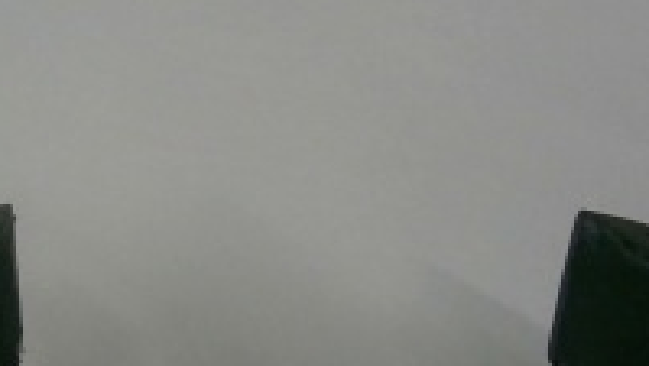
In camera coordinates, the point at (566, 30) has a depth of 0.21 meters.
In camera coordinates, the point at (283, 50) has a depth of 0.19 meters.
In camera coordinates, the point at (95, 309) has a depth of 0.13 meters.
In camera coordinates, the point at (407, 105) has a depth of 0.18 meters.
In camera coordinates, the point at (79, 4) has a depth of 0.20 meters.
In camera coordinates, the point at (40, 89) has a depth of 0.17 meters.
